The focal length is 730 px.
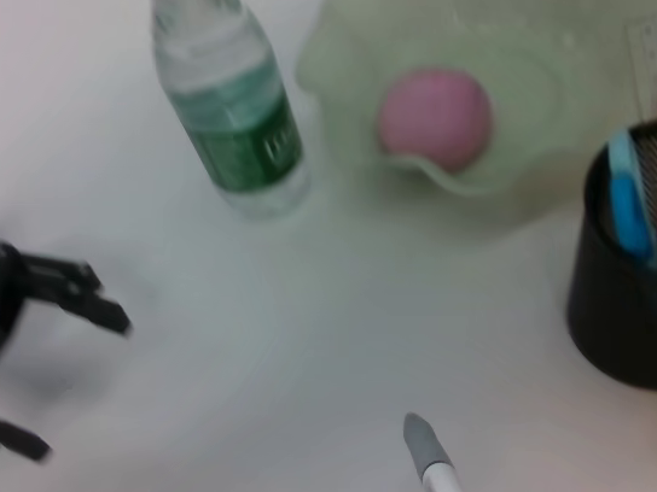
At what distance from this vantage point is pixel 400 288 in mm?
400

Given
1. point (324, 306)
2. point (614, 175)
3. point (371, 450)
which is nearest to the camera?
point (614, 175)

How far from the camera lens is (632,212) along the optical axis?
27.5cm

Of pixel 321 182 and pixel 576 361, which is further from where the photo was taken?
pixel 321 182

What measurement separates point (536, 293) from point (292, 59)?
249 millimetres

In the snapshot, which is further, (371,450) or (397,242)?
(397,242)

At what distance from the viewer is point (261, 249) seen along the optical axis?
434 mm

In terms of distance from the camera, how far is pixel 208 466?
367mm

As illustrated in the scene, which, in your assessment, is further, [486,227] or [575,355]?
[486,227]

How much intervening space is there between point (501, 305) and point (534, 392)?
49 millimetres

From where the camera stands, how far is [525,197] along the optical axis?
41.7cm

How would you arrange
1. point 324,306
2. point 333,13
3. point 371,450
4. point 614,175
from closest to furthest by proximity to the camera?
point 614,175
point 371,450
point 324,306
point 333,13

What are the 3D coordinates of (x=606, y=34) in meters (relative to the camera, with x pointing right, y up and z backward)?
(0.167, 0.127, -0.444)

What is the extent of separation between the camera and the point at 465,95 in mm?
407

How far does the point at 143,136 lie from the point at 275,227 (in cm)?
13.5

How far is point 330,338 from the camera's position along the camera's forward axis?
0.392m

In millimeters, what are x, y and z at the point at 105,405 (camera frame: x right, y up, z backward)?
(-120, -86, -396)

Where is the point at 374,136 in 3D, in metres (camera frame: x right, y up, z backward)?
(0.027, 0.065, -0.432)

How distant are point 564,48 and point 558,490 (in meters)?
0.273

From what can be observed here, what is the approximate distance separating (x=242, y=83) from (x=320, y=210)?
10.7cm

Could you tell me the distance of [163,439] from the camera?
379 mm

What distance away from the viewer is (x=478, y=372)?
1.201 ft

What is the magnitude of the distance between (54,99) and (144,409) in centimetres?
27.5
